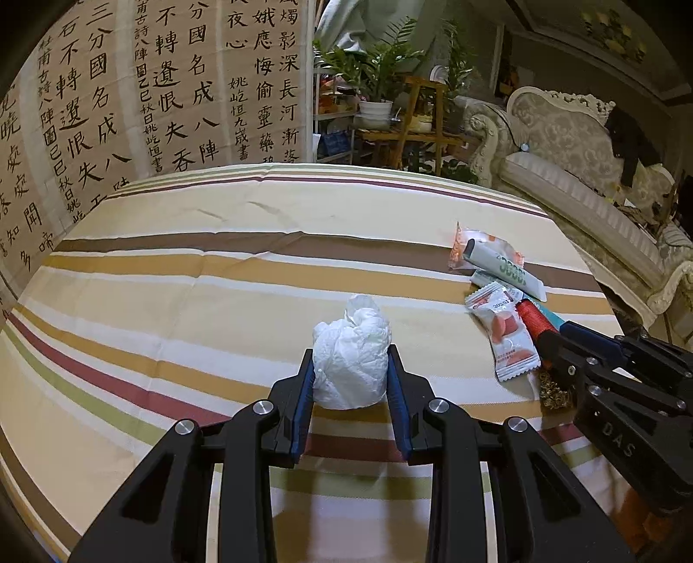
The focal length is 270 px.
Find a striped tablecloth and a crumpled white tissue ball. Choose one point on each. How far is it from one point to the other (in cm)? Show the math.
Striped tablecloth: pixel (217, 277), depth ≈ 18.5 cm
Crumpled white tissue ball: pixel (352, 360), depth ≈ 9.8 cm
Gap in the image plane ≈ 10.8 cm
Depth gap = 18.5 − 9.8 = 8.7 cm
Straight-line distance = √(gap in the image plane² + depth gap²) = √(10.8² + 8.7²) = 13.9 cm
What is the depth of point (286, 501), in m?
0.091
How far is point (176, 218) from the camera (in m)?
0.245
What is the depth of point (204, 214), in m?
0.249
